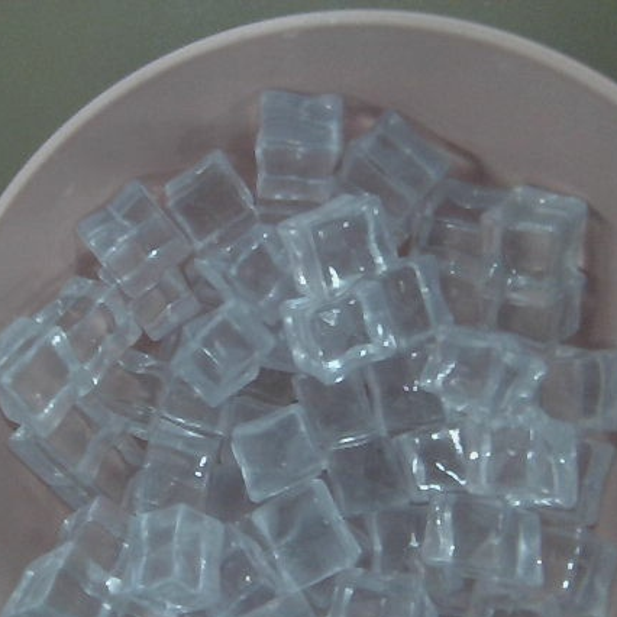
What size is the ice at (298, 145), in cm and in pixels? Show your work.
Actual span ≈ 2.8 cm
Edges: (295, 199), (302, 94)
Span in the image = √((302 - 295)² + (199 - 94)²) = 105 px
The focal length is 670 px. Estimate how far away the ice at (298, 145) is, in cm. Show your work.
Depth = focal length · actual span / span in the image = 670 · 2.8 / 105 = 17.9 cm
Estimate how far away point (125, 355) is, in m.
0.208
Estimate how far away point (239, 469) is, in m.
0.201
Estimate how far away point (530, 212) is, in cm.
17.9
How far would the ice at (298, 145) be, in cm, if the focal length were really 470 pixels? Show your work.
Depth = focal length · actual span / span in the image = 470 · 2.8 / 105 = 12.5 cm
